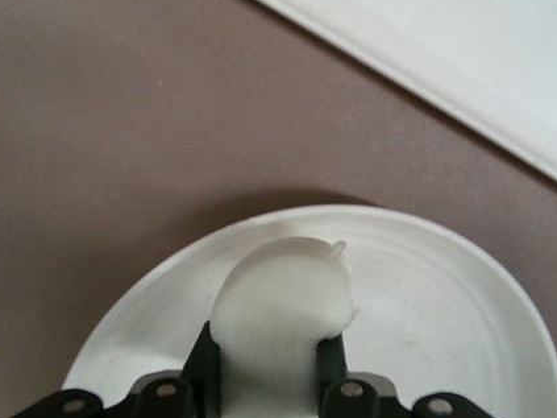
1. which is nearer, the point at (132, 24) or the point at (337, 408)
The point at (337, 408)
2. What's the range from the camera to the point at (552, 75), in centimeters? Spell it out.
Nineteen centimetres
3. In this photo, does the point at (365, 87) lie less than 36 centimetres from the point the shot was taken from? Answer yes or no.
Yes
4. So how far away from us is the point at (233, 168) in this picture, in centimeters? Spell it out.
Nineteen centimetres
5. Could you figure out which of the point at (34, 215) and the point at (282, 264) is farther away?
The point at (34, 215)
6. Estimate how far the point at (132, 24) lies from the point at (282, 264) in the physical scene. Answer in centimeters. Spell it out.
Ten centimetres
